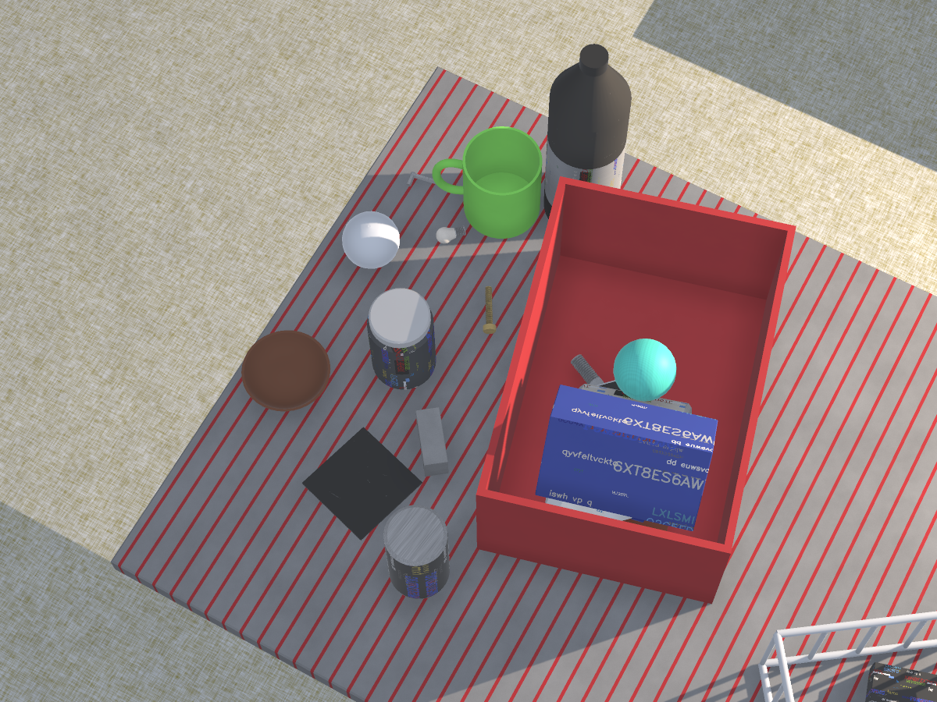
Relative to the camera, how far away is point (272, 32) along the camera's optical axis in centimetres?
307.0

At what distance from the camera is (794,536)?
2012 mm

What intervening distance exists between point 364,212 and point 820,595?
668 mm

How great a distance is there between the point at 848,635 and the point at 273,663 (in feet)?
3.13

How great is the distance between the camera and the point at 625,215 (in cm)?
203.5

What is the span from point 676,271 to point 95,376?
1.07 m

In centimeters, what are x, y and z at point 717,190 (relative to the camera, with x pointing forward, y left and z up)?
(293.5, -39.6, 25.5)

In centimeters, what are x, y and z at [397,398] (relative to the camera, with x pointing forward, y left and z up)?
(208.6, 8.1, -5.3)

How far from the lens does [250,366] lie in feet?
6.85

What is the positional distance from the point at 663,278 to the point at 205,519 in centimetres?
59.3

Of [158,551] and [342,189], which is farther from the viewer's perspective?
[342,189]

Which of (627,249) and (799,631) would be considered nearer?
(799,631)

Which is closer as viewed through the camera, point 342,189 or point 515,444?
point 515,444

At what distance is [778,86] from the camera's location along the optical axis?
3.02m

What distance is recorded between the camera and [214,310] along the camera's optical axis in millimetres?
2856

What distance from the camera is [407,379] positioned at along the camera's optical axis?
2.06 metres

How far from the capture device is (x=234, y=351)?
2.83 metres
